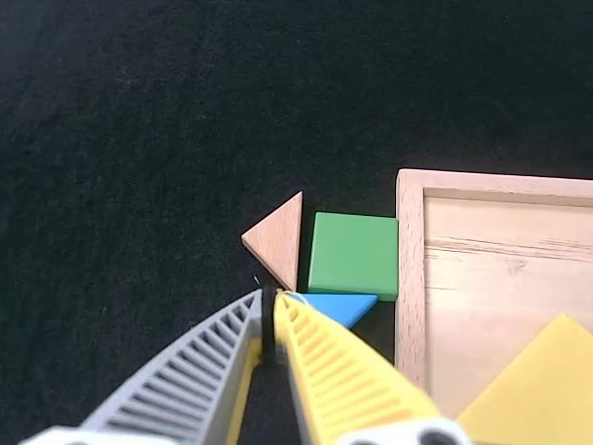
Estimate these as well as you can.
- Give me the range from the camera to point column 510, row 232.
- 0.195 m
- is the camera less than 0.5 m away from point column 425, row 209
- Yep
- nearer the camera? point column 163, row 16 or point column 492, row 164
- Point column 492, row 164
